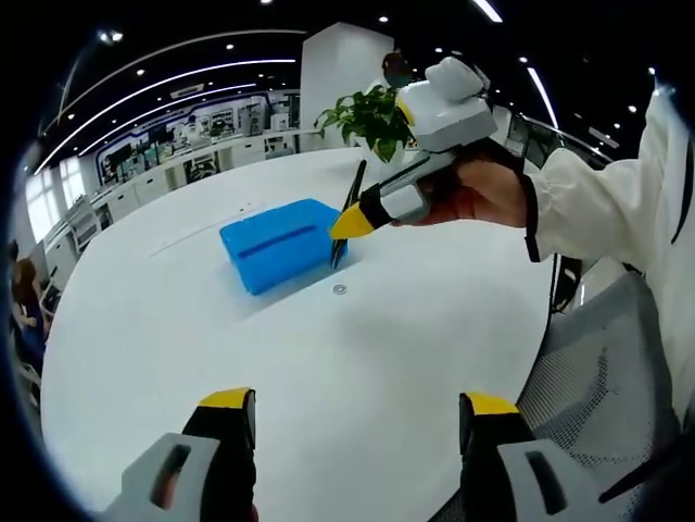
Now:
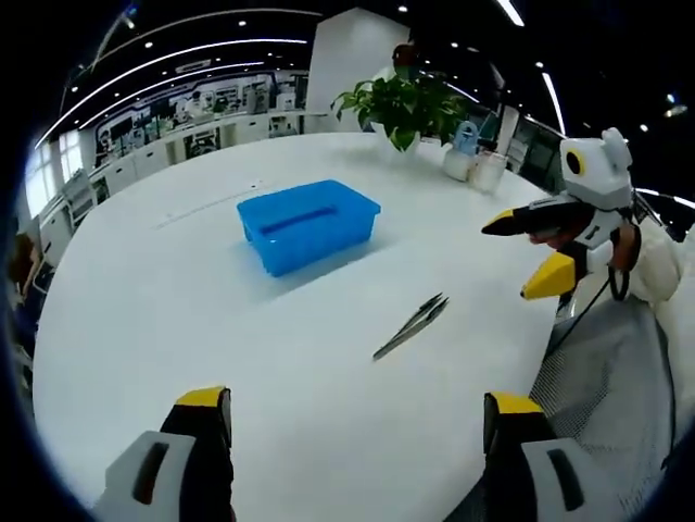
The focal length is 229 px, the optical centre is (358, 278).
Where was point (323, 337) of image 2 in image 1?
[296, 350]
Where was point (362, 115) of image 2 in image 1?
[345, 131]
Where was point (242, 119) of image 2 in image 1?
[238, 141]
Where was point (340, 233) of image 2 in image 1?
[315, 249]
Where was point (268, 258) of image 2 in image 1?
[248, 278]
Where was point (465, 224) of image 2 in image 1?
[450, 229]
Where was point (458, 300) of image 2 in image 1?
[440, 306]
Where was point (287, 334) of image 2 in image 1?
[263, 348]
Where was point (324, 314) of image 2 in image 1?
[298, 329]
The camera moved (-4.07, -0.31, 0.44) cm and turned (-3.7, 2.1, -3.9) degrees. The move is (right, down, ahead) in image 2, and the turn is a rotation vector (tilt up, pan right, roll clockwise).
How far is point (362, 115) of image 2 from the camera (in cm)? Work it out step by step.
In image 1: (345, 131)
Lens distortion: too large to triangulate
Estimated depth: about 56.4 cm
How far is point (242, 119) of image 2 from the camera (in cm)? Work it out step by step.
In image 1: (238, 141)
Lens distortion: too large to triangulate
Estimated depth: about 156.9 cm
